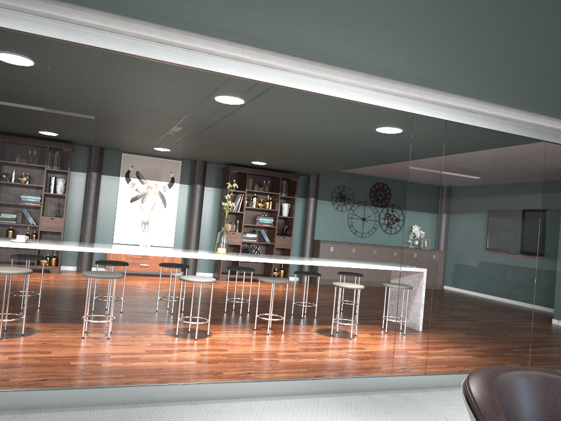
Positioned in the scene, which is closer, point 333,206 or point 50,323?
point 50,323

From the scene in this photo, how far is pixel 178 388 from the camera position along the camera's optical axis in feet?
8.91

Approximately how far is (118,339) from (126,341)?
9 centimetres

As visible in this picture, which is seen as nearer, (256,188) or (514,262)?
(514,262)

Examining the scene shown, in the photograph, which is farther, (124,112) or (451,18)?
(124,112)

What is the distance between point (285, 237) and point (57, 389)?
21.0ft

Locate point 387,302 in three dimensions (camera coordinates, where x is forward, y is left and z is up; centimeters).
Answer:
(747, -164, -142)

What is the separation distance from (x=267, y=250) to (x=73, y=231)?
6.54m

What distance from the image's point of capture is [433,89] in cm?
328

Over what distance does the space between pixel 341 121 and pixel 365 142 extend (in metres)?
0.99

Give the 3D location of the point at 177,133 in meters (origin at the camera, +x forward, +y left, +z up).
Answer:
(5.91, 1.26, 0.94)

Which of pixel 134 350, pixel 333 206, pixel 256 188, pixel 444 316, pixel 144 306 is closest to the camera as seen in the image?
pixel 444 316

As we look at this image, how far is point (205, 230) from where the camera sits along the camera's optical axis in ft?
28.6

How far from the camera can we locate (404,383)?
329cm

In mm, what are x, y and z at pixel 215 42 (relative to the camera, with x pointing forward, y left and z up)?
(2711, 362, 937)

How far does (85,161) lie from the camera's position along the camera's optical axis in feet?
8.38

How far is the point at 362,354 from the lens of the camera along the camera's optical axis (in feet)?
13.6

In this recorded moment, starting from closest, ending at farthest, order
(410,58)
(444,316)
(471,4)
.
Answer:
1. (471,4)
2. (410,58)
3. (444,316)

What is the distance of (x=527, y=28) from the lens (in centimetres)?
222

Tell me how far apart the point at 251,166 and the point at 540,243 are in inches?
222

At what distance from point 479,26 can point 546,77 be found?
0.87 meters

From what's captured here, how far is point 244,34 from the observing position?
2.61 meters

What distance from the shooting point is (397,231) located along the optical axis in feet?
33.8
